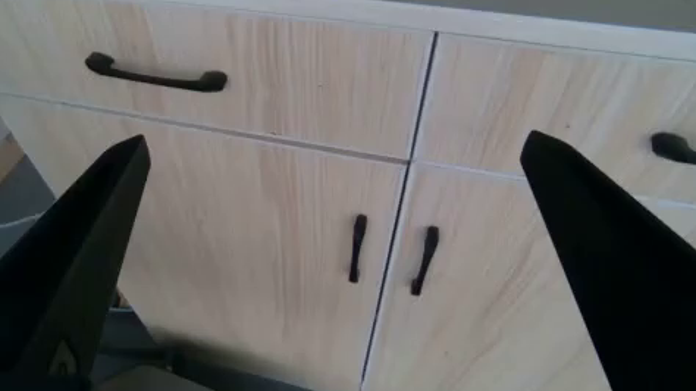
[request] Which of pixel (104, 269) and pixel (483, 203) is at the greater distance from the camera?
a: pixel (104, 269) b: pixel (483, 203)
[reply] b: pixel (483, 203)
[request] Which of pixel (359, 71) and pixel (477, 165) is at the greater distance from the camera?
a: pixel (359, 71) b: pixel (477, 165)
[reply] b: pixel (477, 165)
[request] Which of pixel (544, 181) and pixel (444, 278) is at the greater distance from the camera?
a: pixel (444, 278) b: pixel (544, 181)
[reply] a: pixel (444, 278)
